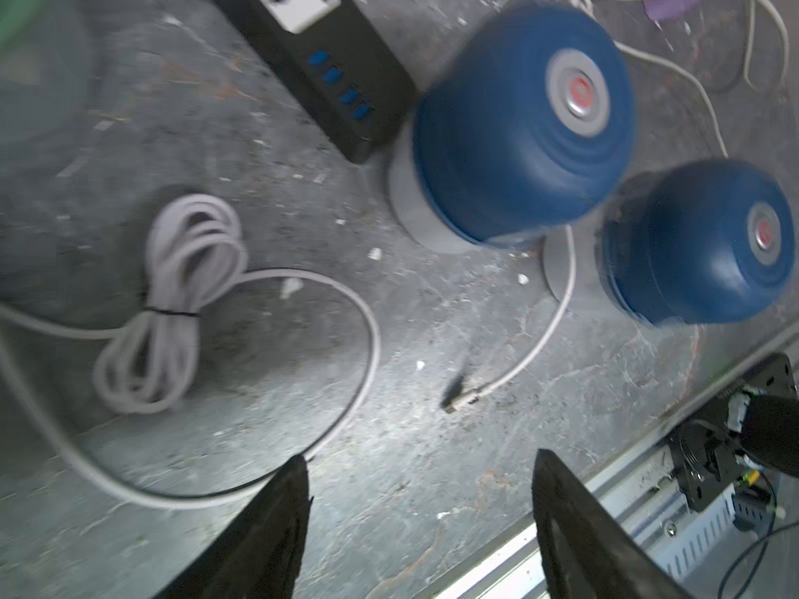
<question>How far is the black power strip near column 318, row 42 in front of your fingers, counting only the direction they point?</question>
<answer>142 millimeters.</answer>
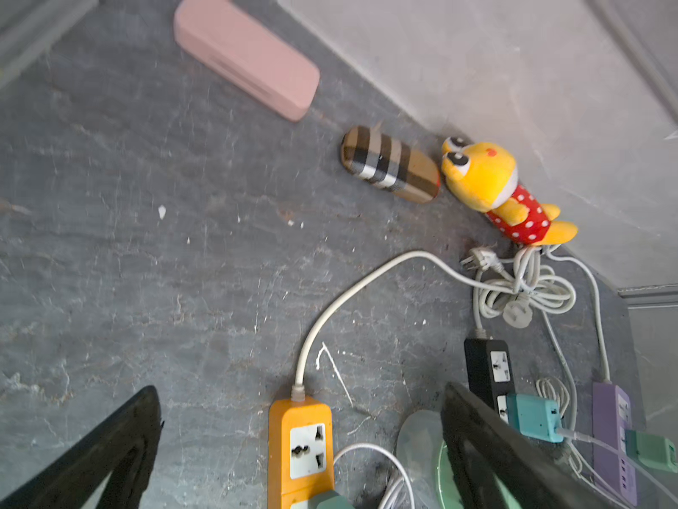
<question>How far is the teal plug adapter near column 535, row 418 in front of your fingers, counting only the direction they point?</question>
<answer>146 millimeters.</answer>
